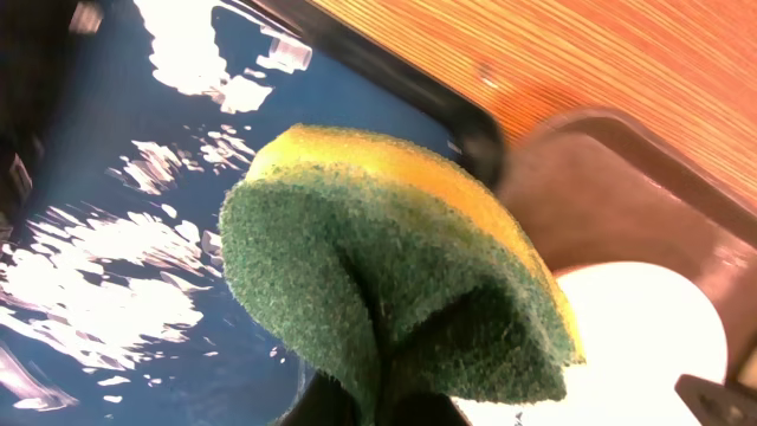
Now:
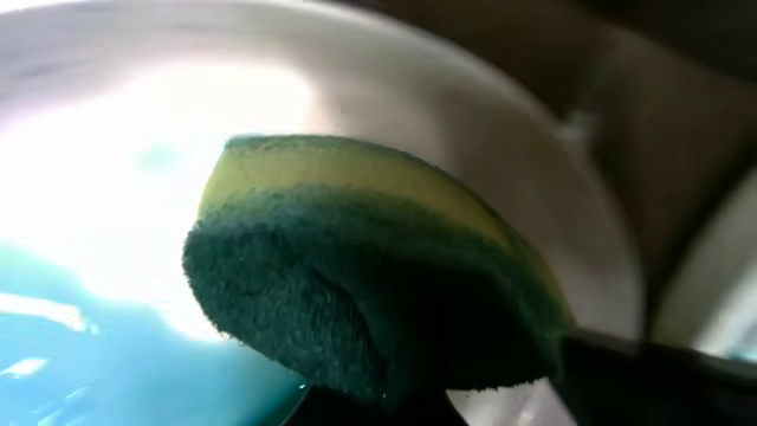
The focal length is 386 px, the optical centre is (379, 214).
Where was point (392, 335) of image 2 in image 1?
moved
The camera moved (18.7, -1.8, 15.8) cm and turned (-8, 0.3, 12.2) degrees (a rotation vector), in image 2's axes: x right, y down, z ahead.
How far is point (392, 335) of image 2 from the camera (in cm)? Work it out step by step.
Same point in image 1: it moved, so can't triangulate
Depth by eye ~ 7.1 cm
